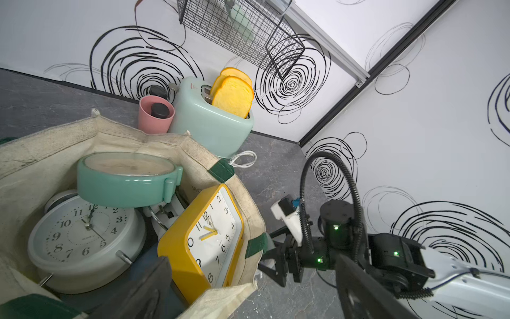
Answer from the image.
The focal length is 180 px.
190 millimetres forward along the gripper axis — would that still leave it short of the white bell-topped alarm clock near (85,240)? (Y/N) N
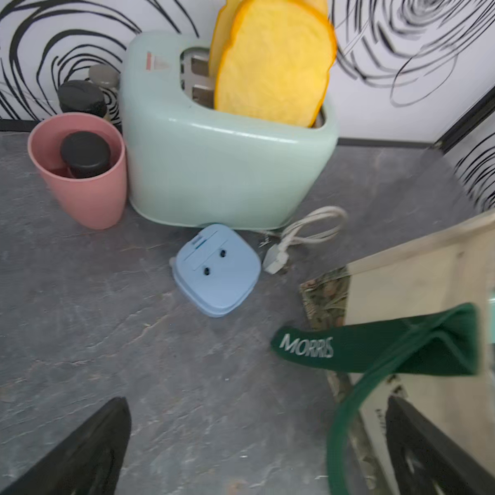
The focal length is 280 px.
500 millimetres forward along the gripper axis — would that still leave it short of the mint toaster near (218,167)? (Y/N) N
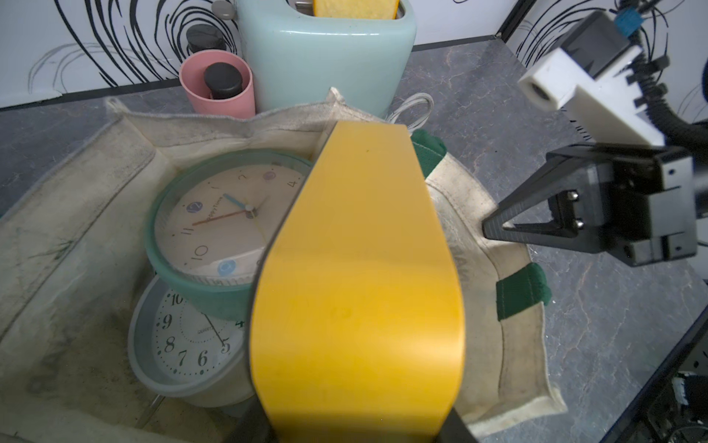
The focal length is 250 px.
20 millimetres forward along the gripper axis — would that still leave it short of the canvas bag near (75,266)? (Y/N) Y
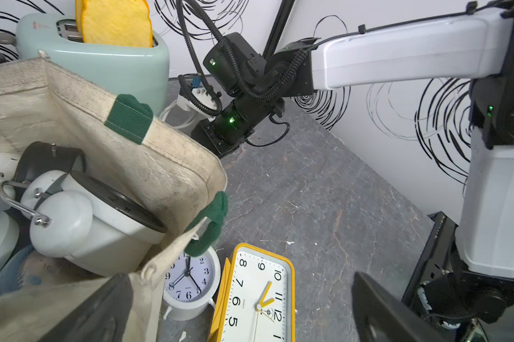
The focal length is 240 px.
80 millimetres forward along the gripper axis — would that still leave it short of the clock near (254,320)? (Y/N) Y
